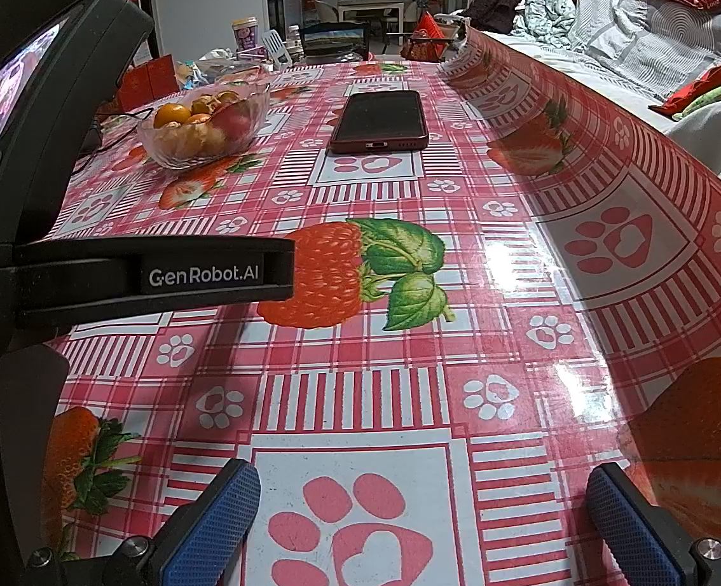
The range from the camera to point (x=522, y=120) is 28.7 centimeters.
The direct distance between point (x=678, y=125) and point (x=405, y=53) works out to 216.3 centimeters.
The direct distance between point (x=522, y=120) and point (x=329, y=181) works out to 17.1 centimeters.
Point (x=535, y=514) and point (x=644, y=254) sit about 12.4 centimeters from each other.
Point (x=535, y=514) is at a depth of 9.2 centimeters.
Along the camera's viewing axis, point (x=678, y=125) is 49.2 centimeters out.
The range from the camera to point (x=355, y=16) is 470.0 centimeters.
